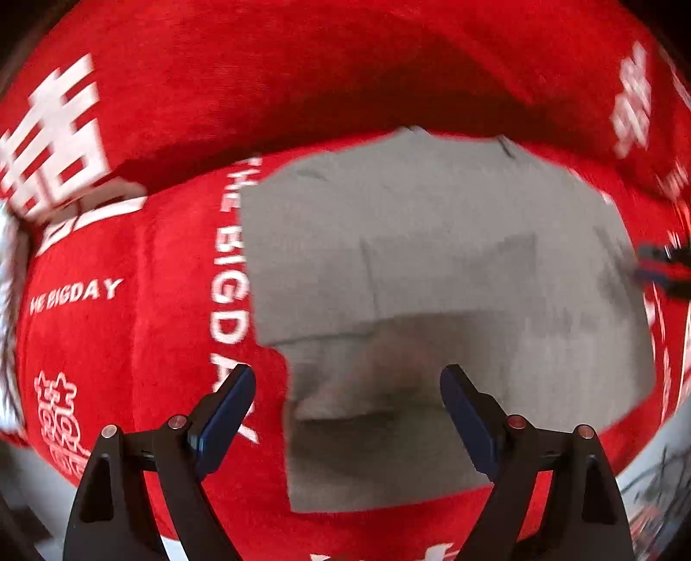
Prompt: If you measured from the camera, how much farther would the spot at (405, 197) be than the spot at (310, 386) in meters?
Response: 0.050 meters.

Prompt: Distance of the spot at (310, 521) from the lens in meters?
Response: 0.163 meters.

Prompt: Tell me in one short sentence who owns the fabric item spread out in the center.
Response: I can't tell who owns it from a photo.

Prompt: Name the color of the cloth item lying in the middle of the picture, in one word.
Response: Grey

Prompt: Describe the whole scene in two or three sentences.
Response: A piece of grey fabric, partly folded, lies on a bright red cloth printed with white lettering and characters. Two dark gripper fingers reach in from the bottom of the view, and another dark object pokes in at the right edge.

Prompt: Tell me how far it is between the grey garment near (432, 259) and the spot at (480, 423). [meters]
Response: 0.158 meters.

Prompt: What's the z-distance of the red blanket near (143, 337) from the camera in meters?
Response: 0.232 meters.

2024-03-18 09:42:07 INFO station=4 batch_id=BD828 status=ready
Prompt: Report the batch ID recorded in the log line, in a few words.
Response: Batch ID BD828

